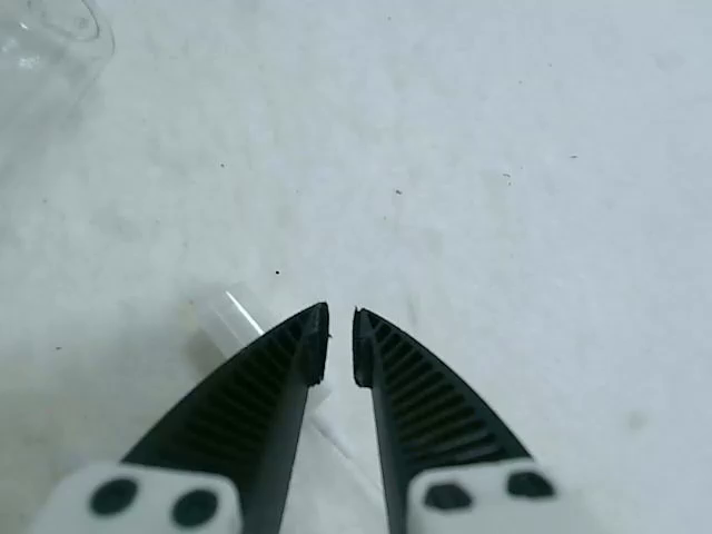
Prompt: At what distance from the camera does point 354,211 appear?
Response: ~17.3 centimetres.

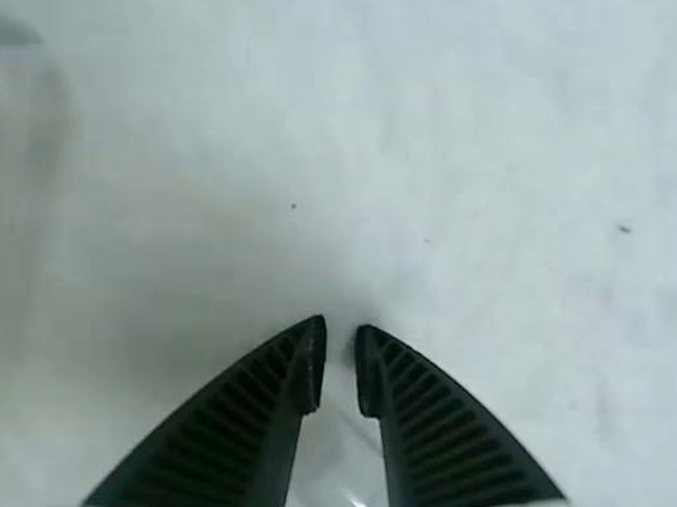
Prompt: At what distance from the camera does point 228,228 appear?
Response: ~12.2 centimetres.

